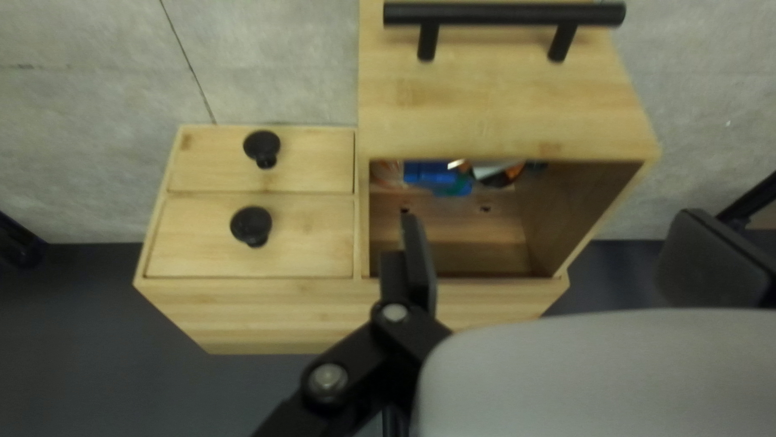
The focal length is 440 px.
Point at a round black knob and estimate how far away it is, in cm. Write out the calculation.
Position in the image: (251, 220)
Edge pixels: (232, 219), (269, 231)
Span in the image = sqrt((269 - 232)^2 + (231 - 219)^2) = 39 px
Real span ≈ 3.0 cm
Depth = focal length * real span / span in the image = 440 * 3.0 / 39 = 33.8 cm
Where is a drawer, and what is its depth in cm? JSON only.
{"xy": [197, 251], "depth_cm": 34.0}
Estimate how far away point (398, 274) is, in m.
0.128
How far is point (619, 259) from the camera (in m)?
0.673
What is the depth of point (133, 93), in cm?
37.2
